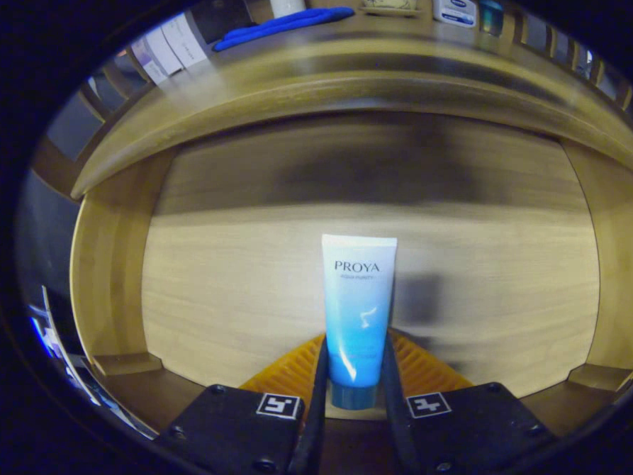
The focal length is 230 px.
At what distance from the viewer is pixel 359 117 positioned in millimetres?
184

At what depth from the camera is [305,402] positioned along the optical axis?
65 mm

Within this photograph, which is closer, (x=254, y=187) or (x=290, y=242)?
(x=290, y=242)

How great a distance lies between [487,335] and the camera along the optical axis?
0.367 feet

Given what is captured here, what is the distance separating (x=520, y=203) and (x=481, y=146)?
0.228ft

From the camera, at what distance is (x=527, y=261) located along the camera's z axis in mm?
115

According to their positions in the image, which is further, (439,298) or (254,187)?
(254,187)

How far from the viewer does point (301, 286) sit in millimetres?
158

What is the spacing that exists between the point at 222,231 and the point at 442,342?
0.649 feet

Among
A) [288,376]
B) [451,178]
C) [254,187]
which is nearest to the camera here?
[288,376]

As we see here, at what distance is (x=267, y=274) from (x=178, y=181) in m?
0.179

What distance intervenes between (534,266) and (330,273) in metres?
0.156

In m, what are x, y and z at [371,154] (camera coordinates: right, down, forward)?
(0.042, -0.078, 0.171)

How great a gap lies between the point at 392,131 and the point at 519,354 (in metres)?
0.242

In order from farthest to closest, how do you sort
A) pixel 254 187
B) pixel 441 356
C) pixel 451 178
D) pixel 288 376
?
pixel 254 187, pixel 451 178, pixel 441 356, pixel 288 376

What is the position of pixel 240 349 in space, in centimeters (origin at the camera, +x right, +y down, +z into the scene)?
(-6.6, 10.1, 15.6)

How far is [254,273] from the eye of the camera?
169mm

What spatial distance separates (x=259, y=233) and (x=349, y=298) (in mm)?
99

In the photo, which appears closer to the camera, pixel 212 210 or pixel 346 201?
pixel 346 201

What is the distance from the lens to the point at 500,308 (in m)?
0.114

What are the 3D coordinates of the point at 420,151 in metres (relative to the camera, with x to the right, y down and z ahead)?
(0.082, -0.083, 0.161)

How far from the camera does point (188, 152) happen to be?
23.6 cm

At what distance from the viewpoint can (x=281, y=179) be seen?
0.608ft
